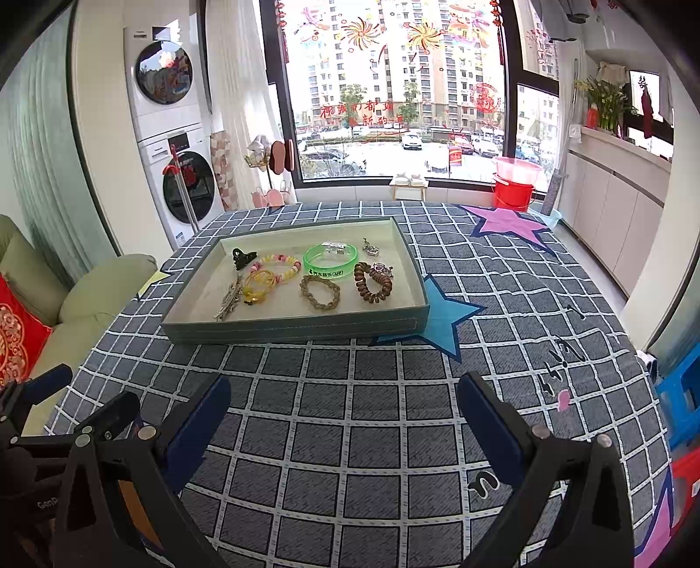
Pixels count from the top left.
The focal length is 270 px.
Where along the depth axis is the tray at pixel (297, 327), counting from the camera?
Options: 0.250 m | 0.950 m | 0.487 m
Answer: 0.250 m
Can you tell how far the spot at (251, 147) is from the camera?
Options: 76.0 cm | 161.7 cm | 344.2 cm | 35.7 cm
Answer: 161.7 cm
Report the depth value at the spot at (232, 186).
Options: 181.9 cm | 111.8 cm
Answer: 181.9 cm
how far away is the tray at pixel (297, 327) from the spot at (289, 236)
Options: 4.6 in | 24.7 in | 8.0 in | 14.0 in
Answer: 8.0 in
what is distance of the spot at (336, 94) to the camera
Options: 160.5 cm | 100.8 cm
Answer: 160.5 cm
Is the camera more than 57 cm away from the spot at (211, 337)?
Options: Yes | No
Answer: No
